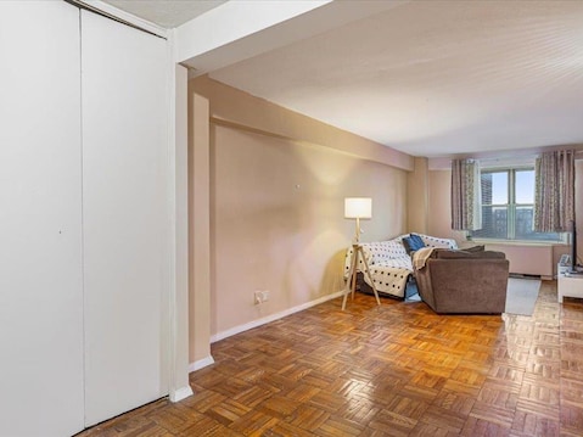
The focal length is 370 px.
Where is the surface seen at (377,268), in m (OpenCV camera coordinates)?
(1.23, 0.70, 5.16)

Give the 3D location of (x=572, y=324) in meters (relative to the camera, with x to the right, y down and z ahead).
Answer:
(2.95, 1.11, 3.72)

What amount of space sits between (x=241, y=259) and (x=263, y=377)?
1.29m

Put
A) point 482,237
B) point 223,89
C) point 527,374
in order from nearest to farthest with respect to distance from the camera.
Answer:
point 527,374 → point 223,89 → point 482,237

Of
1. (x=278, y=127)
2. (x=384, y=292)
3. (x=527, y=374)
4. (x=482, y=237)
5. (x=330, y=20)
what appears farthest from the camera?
(x=482, y=237)

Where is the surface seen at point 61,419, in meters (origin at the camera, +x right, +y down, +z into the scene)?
(-1.19, 1.04, 1.99)

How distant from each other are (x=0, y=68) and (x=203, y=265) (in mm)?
1652

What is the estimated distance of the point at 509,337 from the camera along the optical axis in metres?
3.39

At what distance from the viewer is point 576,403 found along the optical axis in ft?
7.14

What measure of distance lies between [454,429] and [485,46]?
7.76ft

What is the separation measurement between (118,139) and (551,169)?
6.64 metres

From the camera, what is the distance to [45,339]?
1.93 meters

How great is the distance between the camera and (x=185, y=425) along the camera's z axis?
211 centimetres

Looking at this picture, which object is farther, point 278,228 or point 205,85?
point 278,228

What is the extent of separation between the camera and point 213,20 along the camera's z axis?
2.15 metres

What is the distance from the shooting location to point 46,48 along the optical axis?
1917 mm

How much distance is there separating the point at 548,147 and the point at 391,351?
5.12 metres

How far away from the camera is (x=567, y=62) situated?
8.61 feet

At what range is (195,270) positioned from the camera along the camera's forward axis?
2.81 meters

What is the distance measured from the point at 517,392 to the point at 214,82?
325cm

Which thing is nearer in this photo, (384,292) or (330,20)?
(330,20)

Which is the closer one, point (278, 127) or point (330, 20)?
point (330, 20)

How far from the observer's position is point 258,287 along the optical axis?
3902 mm
